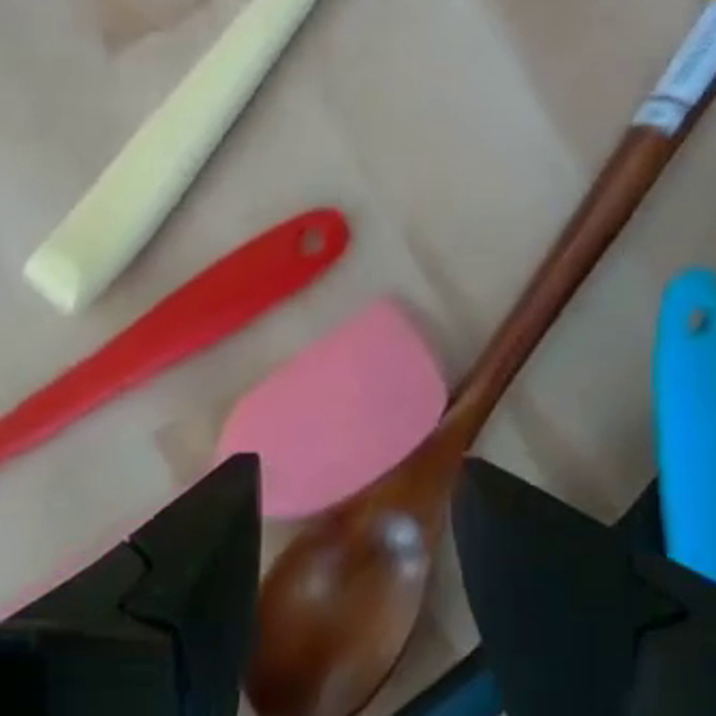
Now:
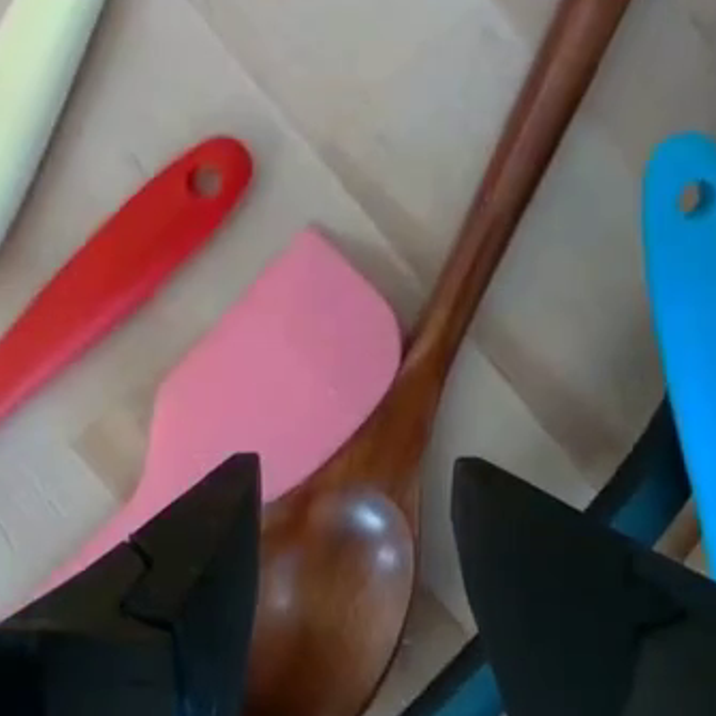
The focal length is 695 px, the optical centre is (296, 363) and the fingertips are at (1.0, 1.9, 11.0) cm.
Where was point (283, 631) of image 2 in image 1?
[306, 626]
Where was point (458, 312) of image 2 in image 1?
[495, 383]
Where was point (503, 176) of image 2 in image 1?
[548, 280]
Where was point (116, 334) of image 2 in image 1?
[210, 351]
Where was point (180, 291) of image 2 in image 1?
[270, 325]
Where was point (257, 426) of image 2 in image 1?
[314, 447]
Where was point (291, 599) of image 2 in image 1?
[320, 601]
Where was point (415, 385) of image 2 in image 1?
[450, 436]
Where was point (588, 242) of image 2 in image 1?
[611, 343]
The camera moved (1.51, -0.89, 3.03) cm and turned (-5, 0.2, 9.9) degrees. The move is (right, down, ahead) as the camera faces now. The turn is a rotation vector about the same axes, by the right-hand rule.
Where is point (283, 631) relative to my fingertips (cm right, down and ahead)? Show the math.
In image 1: (306, 626)
Lens distortion: small
Corrected for the turn = (306, 626) rotated by (5, -0.2, -9.9) degrees = (342, 554)
Parallax in y = 554 - 631 = -77 px
Pixels from centre = 554 - 363 = 191 px
Depth = (focal length * move down - pixels from centre * move ahead) / parallax = (695 * (-0.89) - 191 * 3.03) / (-77) = (-618.55 - 578.73) / (-77) = -1197.28 / (-77) = 15.5 cm
Right of the camera = (x - centre x) * depth / focal length = (283 - 296) * 15.5 / 695 = -0.3 cm
Down from the camera = (y - centre y) * depth / focal length = (631 - 363) * 15.5 / 695 = 6.0 cm
Offset = (right, down, depth) - fingertips = (-0.3, 6.0, 15.5) - (1.0, 1.9, 11.0) = (-1.3, 4.1, 4.5) cm
Between the fingers? no
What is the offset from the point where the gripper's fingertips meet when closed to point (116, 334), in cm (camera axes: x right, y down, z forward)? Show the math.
In image 1: (210, 351)
Lens distortion: small
Corrected for the turn = (210, 351) rotated by (5, -0.2, -9.9) degrees = (201, 306)
Parallax in x = 201 - 116 = 85 px
Pixels from centre = 201 - 296 = -95 px
Depth = (focal length * move right - pixels from centre * move ahead) / parallax = (695 * 1.51 - (-95) * 3.03) / 85 = (1049.45 - (-287.85)) / 85 = 1337.3 / 85 = 15.7 cm
Right of the camera = (x - centre x) * depth / focal length = (116 - 296) * 15.7 / 695 = -4.1 cm
Down from the camera = (y - centre y) * depth / focal length = (334 - 363) * 15.7 / 695 = -0.7 cm
Offset = (right, down, depth) - fingertips = (-4.1, -0.7, 15.7) - (1.0, 1.9, 11.0) = (-5.1, -2.6, 4.7) cm
Between the fingers? no
